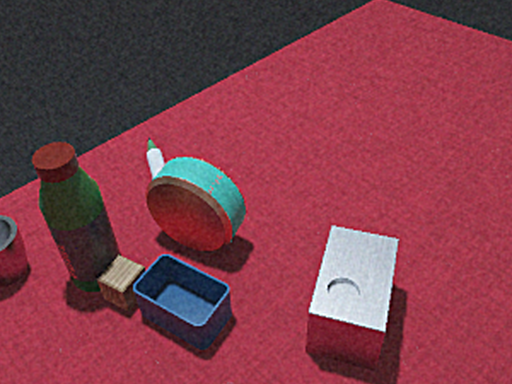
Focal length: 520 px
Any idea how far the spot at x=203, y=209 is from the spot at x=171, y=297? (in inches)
3.2

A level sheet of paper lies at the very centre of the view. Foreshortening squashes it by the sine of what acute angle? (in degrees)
44

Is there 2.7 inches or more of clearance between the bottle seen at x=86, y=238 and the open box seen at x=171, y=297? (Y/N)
N

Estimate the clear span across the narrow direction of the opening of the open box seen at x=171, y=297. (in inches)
1.5

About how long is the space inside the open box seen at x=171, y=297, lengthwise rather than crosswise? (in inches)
2.5

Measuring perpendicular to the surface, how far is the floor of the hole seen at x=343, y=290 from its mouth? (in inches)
0.2

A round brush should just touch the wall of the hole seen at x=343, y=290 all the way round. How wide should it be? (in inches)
0.9

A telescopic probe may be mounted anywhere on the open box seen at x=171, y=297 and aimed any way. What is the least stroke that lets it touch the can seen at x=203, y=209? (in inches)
1.3

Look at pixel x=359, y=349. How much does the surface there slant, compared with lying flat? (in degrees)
90

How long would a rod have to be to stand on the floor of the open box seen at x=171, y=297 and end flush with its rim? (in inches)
1.3

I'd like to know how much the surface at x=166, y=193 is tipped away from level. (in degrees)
89

